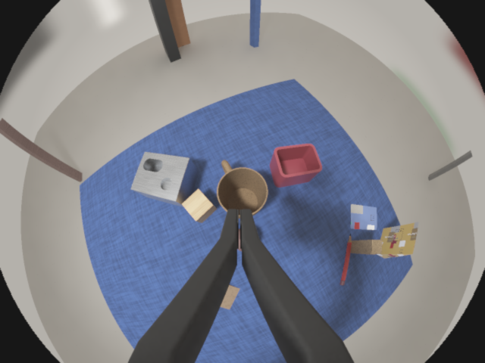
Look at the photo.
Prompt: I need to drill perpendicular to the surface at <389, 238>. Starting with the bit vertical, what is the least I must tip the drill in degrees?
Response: 90

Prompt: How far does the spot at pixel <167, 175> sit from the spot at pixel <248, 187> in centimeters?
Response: 14.8

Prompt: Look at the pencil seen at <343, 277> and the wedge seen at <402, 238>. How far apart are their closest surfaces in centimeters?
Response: 8.9

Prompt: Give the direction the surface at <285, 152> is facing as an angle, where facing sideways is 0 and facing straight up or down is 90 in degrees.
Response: 1

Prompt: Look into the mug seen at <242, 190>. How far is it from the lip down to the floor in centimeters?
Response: 7.8

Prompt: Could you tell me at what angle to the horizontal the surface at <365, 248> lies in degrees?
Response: 90

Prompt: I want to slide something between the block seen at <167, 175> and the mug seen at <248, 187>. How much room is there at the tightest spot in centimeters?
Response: 5.4

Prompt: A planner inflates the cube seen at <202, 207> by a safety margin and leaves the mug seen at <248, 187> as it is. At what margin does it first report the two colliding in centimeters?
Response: 1.5

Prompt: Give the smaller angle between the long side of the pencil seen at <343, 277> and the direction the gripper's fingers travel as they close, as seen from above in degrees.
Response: 78

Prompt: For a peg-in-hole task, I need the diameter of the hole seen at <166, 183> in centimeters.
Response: 2.2

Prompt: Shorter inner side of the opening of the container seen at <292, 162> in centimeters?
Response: 4.8

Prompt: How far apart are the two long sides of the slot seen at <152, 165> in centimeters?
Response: 2.4

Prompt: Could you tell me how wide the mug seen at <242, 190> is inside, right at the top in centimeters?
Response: 6.7

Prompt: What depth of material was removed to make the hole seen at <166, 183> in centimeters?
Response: 0.7

